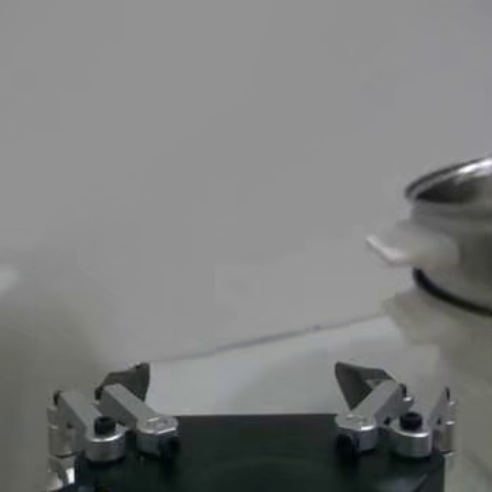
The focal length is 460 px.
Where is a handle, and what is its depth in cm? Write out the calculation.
Location: (413, 246)
Edge pixels: (366, 240), (457, 248)
Span in the image = √((457 - 366)² + (248 - 240)²) = 91 px
Actual span ≈ 6.8 cm
Distance from the camera = focal length · actual span / span in the image = 460 · 6.8 / 91 = 34.4 cm
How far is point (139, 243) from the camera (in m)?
0.677
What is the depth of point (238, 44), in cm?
60.4
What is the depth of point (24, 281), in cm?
69.8
